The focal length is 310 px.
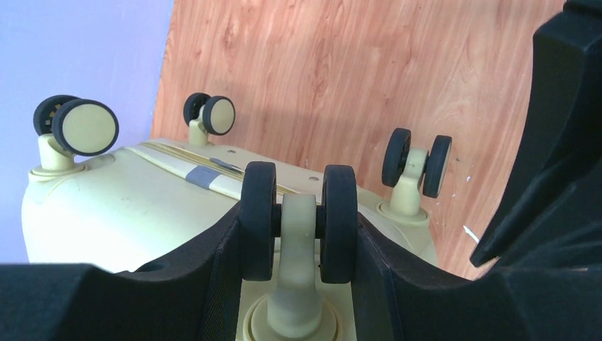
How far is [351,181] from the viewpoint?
124 mm

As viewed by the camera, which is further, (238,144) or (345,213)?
(238,144)

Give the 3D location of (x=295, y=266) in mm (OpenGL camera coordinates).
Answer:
(-4, -38, -126)

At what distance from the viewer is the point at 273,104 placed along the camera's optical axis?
0.48 m

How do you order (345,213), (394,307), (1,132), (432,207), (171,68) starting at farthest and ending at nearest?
1. (171,68)
2. (1,132)
3. (432,207)
4. (345,213)
5. (394,307)

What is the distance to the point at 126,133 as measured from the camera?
22.58 inches

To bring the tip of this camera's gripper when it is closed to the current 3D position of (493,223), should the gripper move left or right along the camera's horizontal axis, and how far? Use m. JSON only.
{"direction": "right", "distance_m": 0.093}

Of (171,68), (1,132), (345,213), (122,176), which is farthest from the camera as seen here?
(171,68)

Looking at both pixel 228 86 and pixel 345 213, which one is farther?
pixel 228 86

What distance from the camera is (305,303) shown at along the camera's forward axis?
13.1cm

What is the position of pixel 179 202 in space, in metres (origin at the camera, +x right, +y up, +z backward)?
(-0.101, -0.023, -0.243)

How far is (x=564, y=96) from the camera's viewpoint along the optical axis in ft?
0.35

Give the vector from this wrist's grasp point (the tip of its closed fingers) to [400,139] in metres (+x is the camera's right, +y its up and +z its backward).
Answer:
(0.081, 0.047, -0.110)

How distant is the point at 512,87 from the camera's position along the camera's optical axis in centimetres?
34.5

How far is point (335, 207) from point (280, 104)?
384mm

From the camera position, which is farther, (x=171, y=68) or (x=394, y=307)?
(x=171, y=68)

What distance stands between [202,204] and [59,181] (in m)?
0.14

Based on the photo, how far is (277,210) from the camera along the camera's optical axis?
0.13 meters

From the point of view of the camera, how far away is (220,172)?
0.895 ft

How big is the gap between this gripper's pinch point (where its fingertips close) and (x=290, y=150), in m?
0.33

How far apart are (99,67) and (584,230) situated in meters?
0.62

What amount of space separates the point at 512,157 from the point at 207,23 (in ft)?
1.69

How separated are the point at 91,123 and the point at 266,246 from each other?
273 mm

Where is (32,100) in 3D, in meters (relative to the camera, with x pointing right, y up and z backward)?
(-0.394, 0.105, -0.435)

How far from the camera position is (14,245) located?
47.1 cm

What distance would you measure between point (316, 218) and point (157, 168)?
21.9cm

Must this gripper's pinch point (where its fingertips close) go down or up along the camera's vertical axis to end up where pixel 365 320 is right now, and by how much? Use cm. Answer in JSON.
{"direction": "down", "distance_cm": 2.8}
